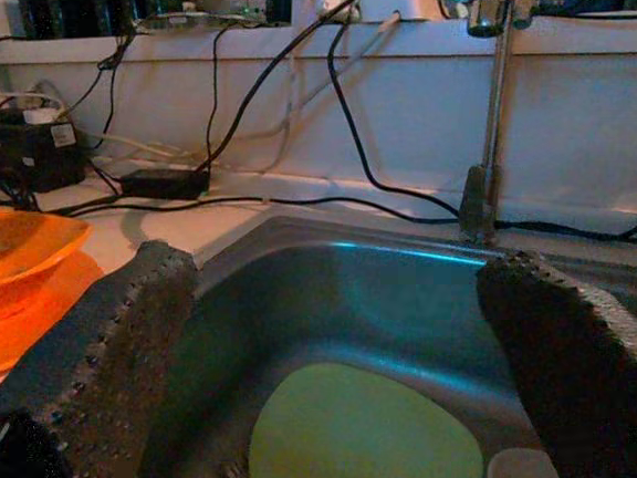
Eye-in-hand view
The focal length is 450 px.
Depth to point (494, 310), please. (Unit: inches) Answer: 3.8 inches
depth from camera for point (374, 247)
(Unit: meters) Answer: 0.501 meters
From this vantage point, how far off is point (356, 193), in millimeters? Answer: 587 millimeters
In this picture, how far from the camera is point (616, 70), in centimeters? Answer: 42.8 centimeters
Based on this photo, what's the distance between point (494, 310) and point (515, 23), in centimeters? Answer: 24.4 centimeters
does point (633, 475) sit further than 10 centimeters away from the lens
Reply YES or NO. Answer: NO
